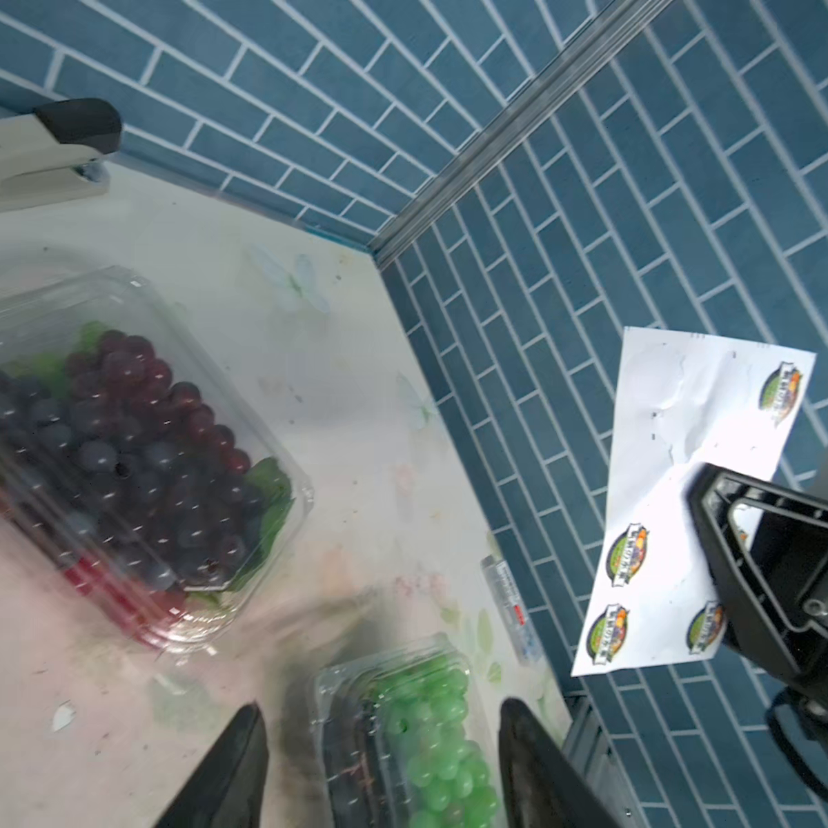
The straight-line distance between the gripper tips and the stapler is 15.5 inches.
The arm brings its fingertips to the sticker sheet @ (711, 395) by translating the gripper 4.4 inches right, 1.2 inches up and 3.3 inches forward.
